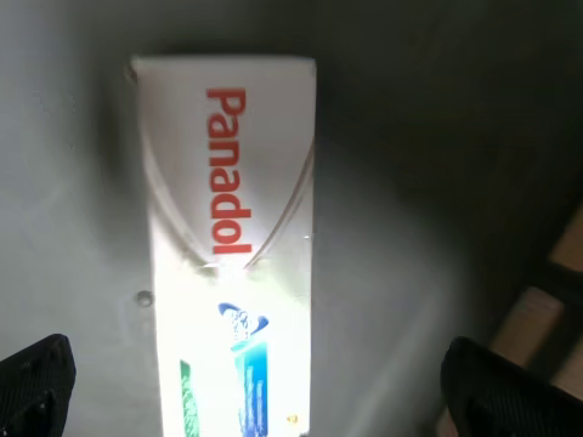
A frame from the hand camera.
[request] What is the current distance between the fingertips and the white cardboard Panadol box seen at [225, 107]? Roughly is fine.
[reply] 7 cm
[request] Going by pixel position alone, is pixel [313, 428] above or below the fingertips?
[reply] below
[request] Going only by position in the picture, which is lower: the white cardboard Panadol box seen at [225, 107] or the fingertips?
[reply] the fingertips
